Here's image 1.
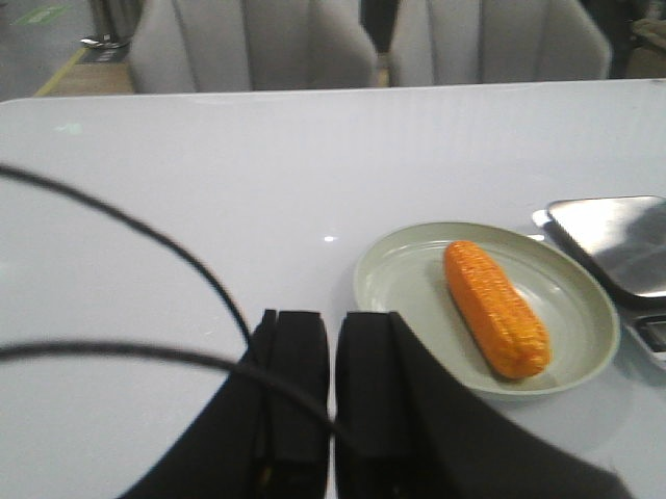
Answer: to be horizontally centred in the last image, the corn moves left.
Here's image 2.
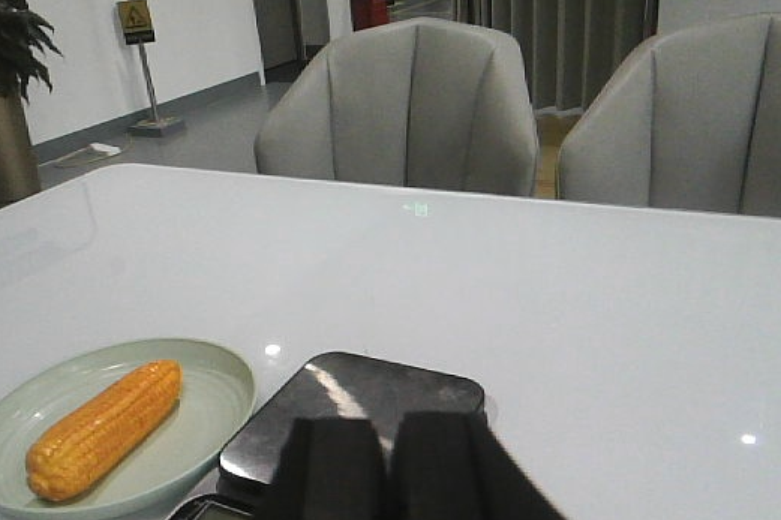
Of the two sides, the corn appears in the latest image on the left.
